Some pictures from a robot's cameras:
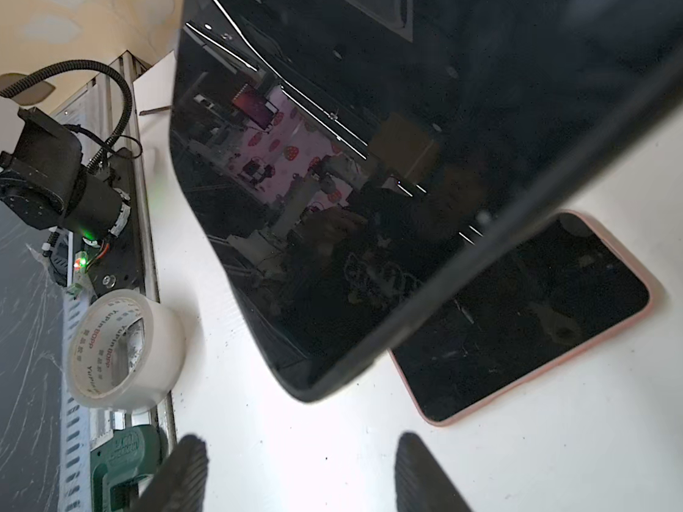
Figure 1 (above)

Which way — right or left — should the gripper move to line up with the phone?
right
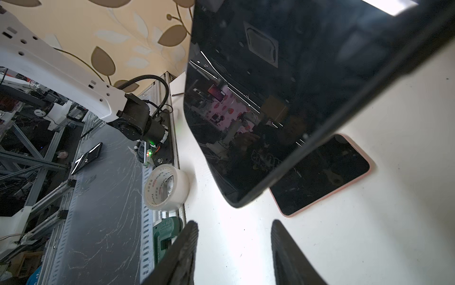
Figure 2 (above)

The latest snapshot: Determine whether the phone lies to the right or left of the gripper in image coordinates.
right
